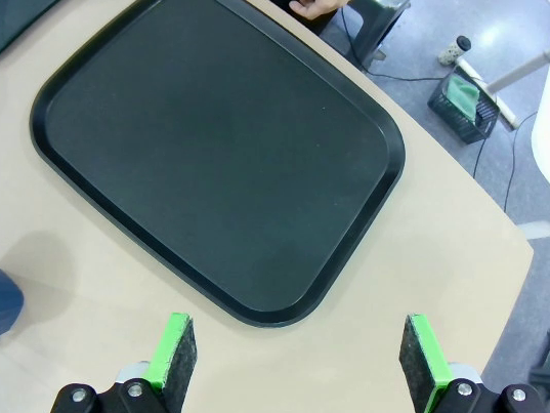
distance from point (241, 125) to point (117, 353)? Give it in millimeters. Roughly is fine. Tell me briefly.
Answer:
Approximately 245 mm.
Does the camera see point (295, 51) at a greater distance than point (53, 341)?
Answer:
yes
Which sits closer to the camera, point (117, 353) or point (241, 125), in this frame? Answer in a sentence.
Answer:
I'd say point (117, 353).
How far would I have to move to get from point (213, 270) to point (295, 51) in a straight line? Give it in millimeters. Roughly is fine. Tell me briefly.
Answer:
About 246 mm apart.
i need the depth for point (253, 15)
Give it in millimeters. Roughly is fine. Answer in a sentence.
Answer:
I'd say 379 mm.
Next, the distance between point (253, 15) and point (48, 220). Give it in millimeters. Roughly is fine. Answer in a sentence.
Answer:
That's roughly 302 mm.
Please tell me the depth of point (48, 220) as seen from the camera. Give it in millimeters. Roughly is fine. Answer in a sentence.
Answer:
I'd say 303 mm.
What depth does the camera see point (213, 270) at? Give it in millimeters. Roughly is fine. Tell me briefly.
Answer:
About 328 mm from the camera.
